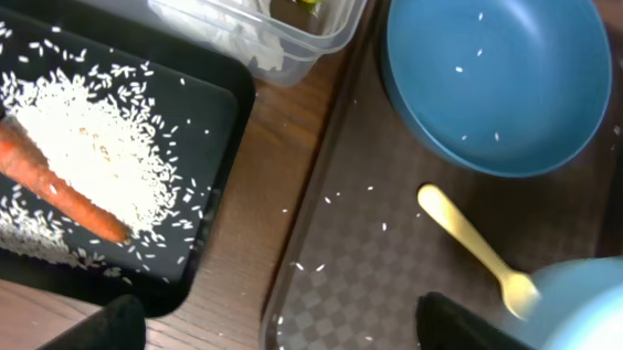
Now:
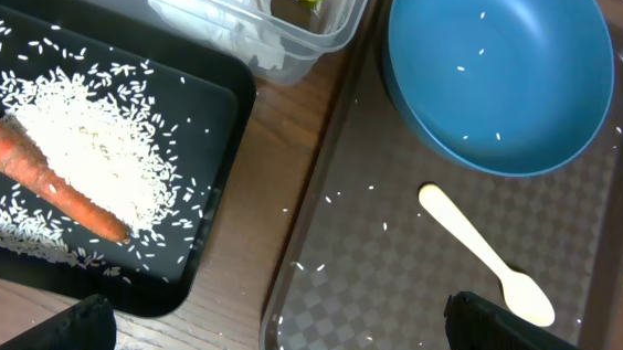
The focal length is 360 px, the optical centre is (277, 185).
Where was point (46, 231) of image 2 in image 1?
[47, 232]
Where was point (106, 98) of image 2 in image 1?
[106, 100]
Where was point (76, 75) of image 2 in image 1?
[77, 77]
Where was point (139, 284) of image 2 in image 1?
[139, 284]
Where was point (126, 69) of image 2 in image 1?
[126, 70]
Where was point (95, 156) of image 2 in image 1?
[96, 157]
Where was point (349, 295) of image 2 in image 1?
[349, 295]
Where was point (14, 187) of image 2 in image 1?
[15, 188]
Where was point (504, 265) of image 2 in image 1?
[503, 265]
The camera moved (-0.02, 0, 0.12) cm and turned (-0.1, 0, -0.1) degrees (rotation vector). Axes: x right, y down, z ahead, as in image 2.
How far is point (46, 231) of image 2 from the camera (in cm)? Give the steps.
Match in image 1: (47, 232)
Lens distortion: small
With the camera's turn undone = (47, 232) rotated by (0.1, 0, 0.1) degrees = (47, 231)
Parallax in x = 47 - 46 = 1 px, too small to triangulate
Depth: about 25.7 cm
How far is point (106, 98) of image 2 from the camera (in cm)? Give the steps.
Match in image 1: (106, 100)
Lens distortion: small
With the camera's turn undone = (106, 100) rotated by (0.1, 0, 0.1) degrees = (106, 99)
Parallax in y = 99 - 98 = 1 px, too small to triangulate
Depth: about 27.2 cm
